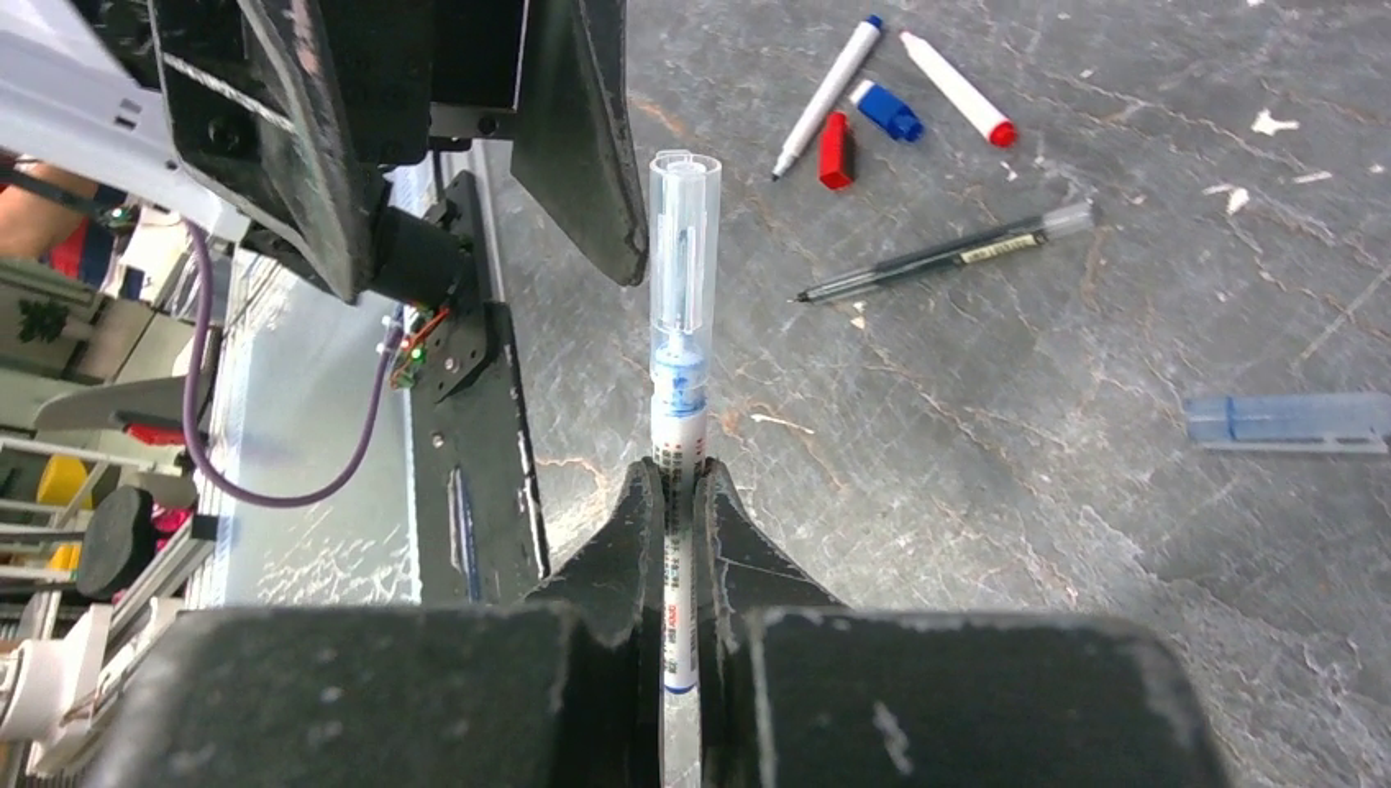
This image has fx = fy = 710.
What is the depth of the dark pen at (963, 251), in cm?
27.0
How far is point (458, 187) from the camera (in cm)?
57.0
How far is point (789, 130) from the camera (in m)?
0.35
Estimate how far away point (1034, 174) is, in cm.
26.0
